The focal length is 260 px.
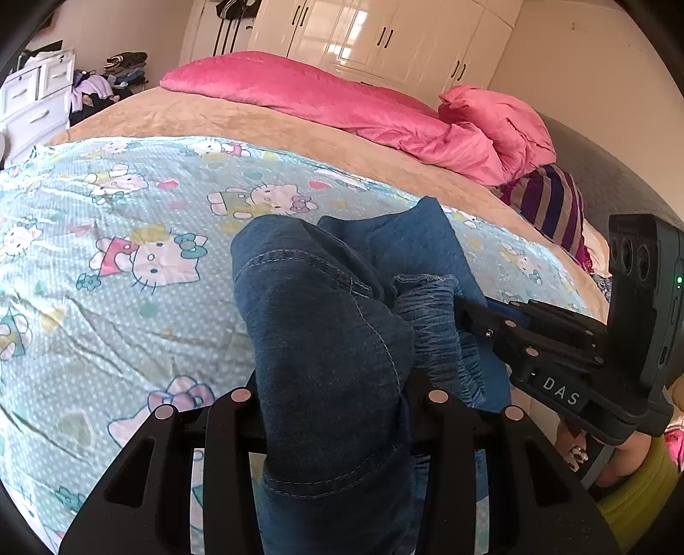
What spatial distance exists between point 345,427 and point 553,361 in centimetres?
9.5

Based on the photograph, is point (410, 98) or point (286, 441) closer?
point (286, 441)

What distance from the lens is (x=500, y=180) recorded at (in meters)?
0.81

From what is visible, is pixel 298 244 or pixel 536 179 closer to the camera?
pixel 298 244

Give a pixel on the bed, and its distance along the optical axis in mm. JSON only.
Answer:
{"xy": [299, 124], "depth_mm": 611}

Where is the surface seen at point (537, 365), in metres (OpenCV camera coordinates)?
(0.087, 0.038, 0.087)

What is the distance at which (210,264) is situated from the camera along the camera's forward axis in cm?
21.2

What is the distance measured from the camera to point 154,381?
0.13 metres

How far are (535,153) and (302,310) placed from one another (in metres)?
1.20

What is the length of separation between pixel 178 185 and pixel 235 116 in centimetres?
41.6

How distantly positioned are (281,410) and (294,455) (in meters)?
0.01

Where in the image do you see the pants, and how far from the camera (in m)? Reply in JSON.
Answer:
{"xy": [324, 341], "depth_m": 0.087}

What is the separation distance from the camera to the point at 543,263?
1.580 ft

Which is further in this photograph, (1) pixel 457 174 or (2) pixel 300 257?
(1) pixel 457 174

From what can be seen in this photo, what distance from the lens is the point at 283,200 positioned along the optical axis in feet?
1.04

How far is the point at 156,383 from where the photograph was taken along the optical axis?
5.12 inches

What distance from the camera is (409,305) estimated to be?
0.14 m

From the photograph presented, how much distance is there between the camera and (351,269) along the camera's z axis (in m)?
0.13

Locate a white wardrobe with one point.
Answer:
[384, 38]

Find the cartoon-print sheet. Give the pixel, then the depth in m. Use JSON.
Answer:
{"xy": [128, 265], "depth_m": 0.177}

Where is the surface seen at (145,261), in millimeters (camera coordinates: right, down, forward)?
(-173, -17, 187)
